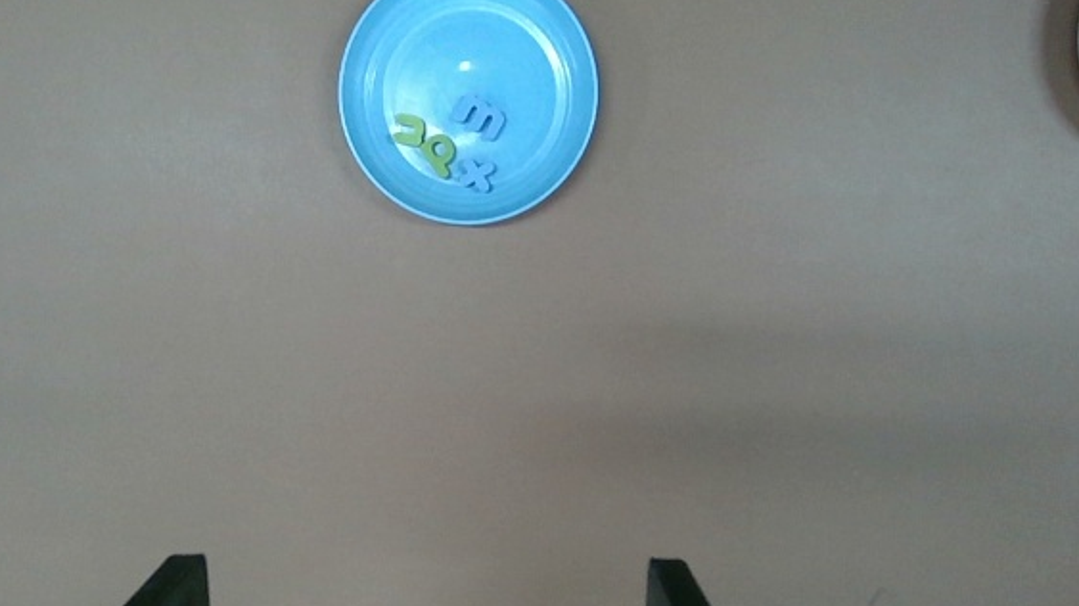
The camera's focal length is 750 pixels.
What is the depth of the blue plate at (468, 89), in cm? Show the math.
True span ≈ 20.0 cm
Edges: (338, 92), (598, 92)
Apparent span = 598 - 338 = 260 px
Depth = focal length * true span / apparent span = 750 * 20.0 / 260 = 57.7 cm
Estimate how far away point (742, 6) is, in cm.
57.9
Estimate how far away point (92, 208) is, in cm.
60.7
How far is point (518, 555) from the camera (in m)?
0.635
